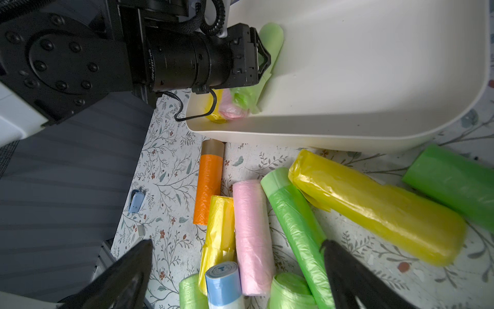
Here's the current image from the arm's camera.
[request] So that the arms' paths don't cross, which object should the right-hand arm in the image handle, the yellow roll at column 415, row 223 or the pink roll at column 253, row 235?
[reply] the yellow roll
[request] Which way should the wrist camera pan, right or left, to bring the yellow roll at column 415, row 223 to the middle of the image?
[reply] right
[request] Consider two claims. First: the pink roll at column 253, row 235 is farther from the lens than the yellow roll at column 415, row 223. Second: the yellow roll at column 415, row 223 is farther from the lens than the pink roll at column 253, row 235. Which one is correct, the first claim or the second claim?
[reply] the first claim
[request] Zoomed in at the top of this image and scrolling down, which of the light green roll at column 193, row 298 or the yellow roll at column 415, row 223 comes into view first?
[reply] the yellow roll
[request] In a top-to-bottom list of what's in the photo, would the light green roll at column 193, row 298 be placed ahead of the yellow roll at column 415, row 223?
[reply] no
